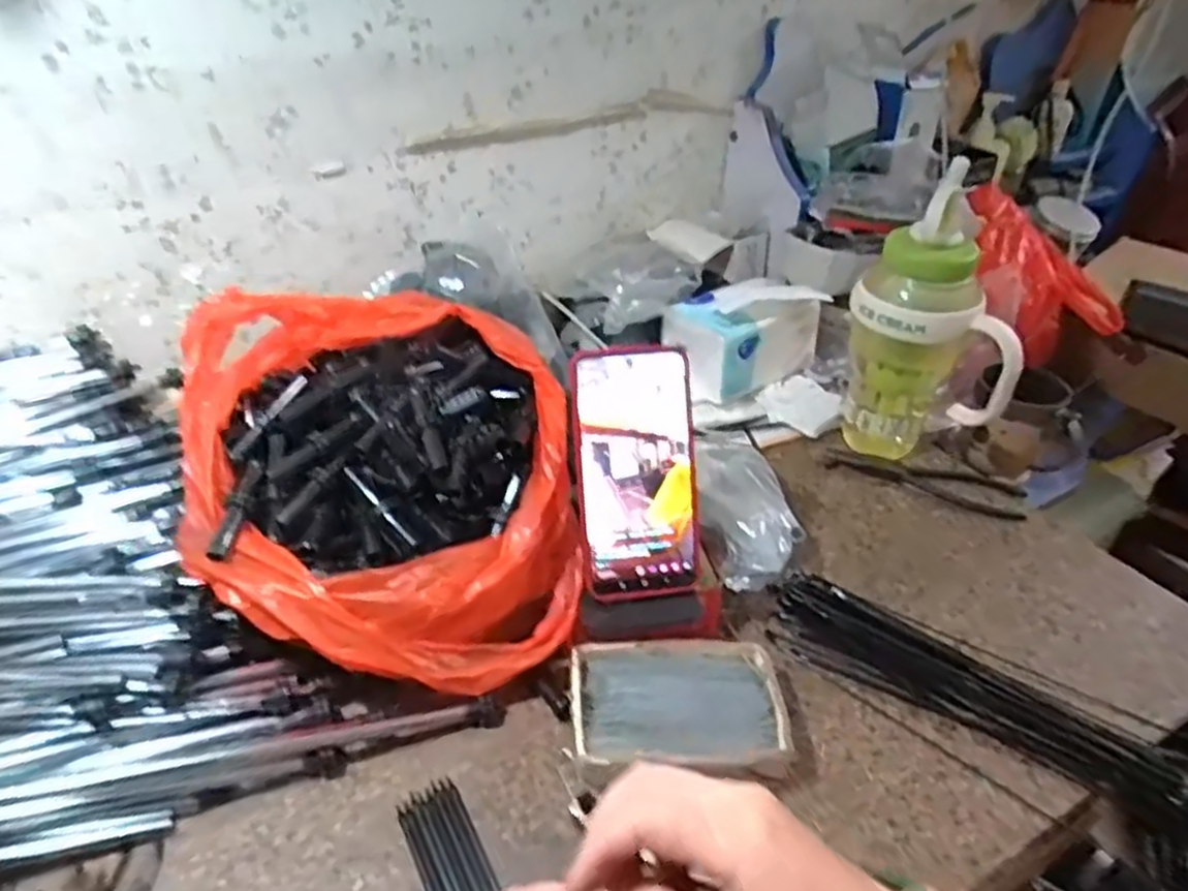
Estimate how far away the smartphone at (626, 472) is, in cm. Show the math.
Edge pixels: (626, 346), (644, 597)
Real span across the line of sight: about 16.5 cm
Apparent span = sqrt((644 - 626)^2 + (597 - 346)^2) = 252 px
Focal length: about 770 px
Depth = focal length * real span / apparent span = 770 * 16.5 / 252 = 50.4 cm
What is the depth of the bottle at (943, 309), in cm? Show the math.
Edge pixels: (958, 155), (958, 425)
Real span across the line of sight: about 24.2 cm
Apparent span = 425 - 155 = 270 px
Depth = focal length * real span / apparent span = 770 * 24.2 / 270 = 69.0 cm
